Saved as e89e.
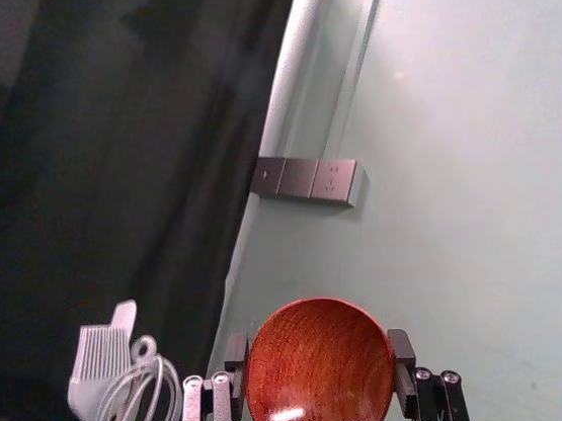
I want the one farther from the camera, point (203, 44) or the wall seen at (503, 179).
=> point (203, 44)
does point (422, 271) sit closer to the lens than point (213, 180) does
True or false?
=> true
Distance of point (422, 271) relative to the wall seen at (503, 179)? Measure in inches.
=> approximately 7.9in
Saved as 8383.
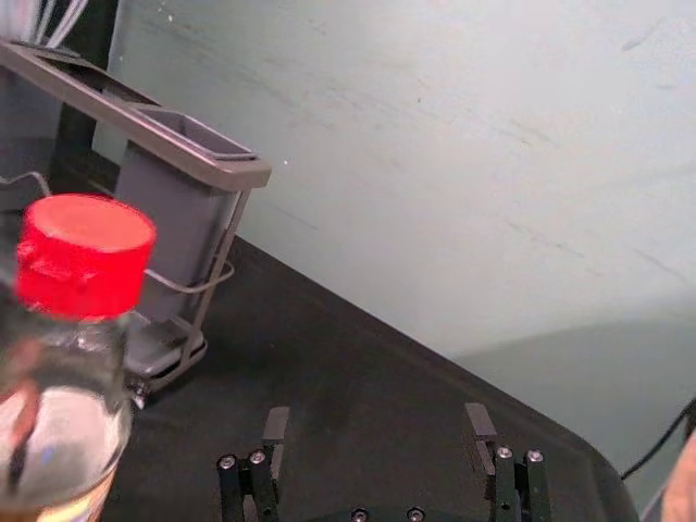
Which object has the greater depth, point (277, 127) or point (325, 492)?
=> point (277, 127)
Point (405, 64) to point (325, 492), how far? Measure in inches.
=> approximately 25.5in
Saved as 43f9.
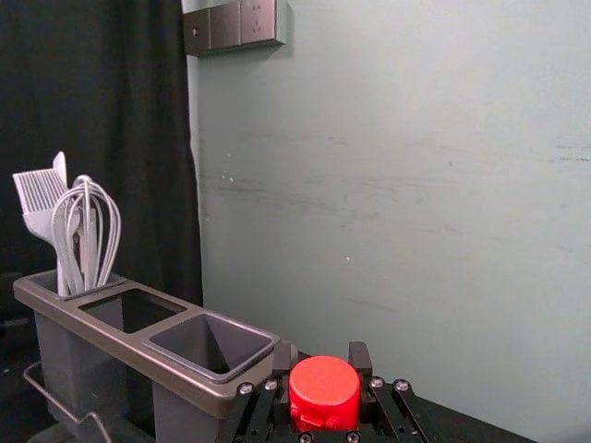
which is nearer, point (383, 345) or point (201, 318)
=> point (201, 318)
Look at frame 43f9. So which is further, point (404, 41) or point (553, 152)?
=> point (404, 41)
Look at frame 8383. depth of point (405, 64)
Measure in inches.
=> approximately 27.7in
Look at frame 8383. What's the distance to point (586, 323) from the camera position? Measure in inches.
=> approximately 28.8in
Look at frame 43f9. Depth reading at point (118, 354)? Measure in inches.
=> approximately 8.1in
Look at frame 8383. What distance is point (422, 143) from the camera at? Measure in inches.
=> approximately 28.7in
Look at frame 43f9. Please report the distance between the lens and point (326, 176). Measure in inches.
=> approximately 29.3in
